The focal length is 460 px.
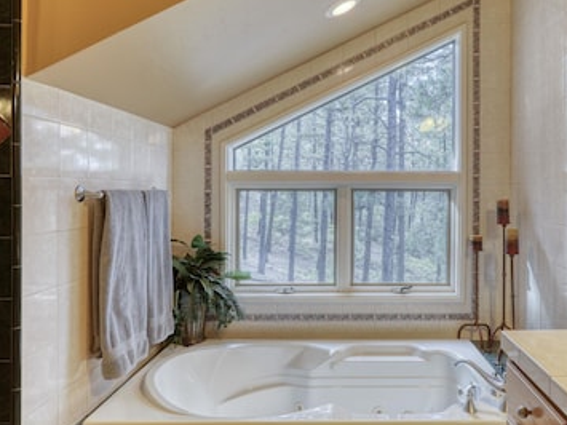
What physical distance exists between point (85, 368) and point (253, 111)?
155 centimetres

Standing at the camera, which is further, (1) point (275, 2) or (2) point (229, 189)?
(2) point (229, 189)

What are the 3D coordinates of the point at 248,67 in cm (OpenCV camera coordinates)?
(-17, -75, 239)

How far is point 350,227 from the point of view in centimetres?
280

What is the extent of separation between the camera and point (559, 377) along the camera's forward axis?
0.95 m

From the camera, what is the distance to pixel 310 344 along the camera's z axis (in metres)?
2.65

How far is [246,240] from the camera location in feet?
9.57

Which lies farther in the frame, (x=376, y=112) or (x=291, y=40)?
(x=376, y=112)

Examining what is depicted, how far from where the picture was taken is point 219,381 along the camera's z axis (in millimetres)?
2605

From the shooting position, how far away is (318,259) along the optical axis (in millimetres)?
2861

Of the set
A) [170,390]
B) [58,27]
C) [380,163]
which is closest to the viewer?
[58,27]

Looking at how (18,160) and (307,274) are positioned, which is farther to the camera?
(307,274)

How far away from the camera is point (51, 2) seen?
1.61 meters

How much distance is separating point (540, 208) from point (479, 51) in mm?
1042

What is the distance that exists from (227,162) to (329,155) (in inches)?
24.4

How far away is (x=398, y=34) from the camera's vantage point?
2625mm

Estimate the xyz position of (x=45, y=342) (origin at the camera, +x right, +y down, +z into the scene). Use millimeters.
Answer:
(-811, 448, 1794)

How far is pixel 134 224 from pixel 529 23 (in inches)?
86.7

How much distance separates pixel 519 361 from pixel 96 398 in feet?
5.73

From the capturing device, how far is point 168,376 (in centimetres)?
239

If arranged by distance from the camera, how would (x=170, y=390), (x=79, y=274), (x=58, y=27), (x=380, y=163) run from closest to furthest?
(x=58, y=27) < (x=79, y=274) < (x=170, y=390) < (x=380, y=163)

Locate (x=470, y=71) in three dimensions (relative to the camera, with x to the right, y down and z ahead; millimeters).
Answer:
(1127, -852, 2583)

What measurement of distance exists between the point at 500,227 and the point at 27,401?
7.76ft
